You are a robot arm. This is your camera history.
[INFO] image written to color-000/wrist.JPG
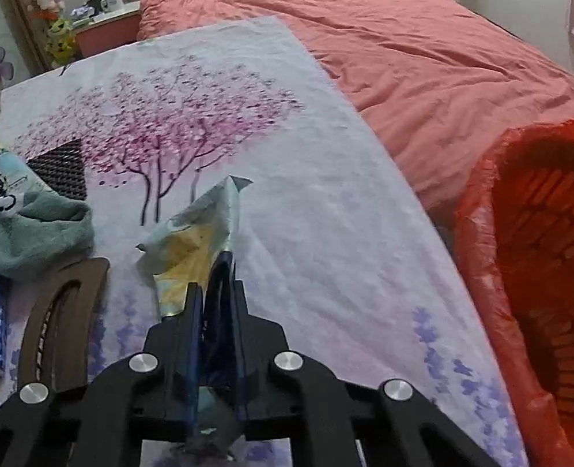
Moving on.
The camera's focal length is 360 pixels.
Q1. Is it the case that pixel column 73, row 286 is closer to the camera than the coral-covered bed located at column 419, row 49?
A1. yes

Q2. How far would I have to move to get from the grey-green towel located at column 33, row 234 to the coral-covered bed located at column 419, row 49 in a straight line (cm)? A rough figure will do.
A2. 104 centimeters

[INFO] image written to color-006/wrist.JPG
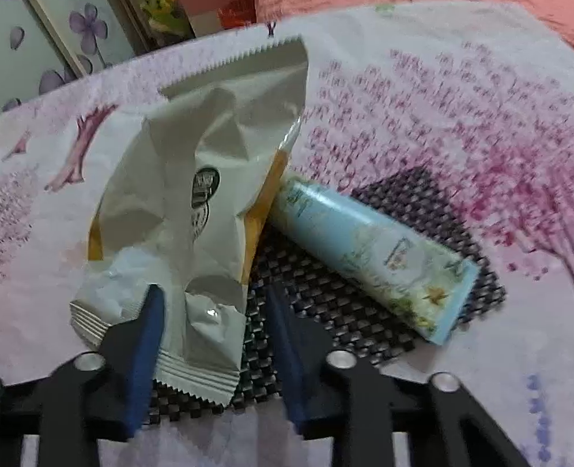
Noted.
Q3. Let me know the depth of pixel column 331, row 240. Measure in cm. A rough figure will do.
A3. 13 centimeters

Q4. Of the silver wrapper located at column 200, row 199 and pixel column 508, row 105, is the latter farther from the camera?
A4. yes

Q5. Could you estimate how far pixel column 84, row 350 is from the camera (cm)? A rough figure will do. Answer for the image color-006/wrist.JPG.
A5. 14 centimeters

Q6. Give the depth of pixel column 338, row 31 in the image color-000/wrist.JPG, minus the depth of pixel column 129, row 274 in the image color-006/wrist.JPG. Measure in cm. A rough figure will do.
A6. 84 centimeters

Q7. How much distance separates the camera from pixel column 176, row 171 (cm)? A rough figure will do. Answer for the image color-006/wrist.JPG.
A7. 14 centimeters

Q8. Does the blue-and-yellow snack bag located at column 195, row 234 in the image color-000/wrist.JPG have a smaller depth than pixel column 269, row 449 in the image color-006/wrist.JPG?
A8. no

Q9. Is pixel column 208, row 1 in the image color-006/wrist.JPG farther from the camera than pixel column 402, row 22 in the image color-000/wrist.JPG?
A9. yes

